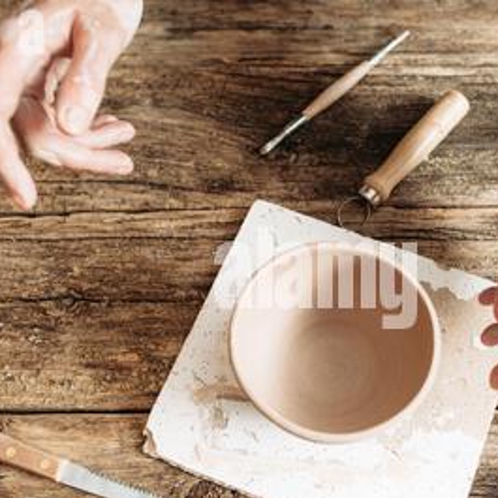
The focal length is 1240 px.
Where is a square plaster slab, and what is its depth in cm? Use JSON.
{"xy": [344, 476], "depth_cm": 78.7}
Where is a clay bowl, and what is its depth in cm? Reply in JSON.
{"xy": [333, 342], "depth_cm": 81.1}
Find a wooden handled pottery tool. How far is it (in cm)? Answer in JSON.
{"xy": [51, 468], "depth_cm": 78.2}
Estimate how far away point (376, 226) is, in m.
0.85
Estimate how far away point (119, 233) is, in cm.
85.3
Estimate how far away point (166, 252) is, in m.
0.85
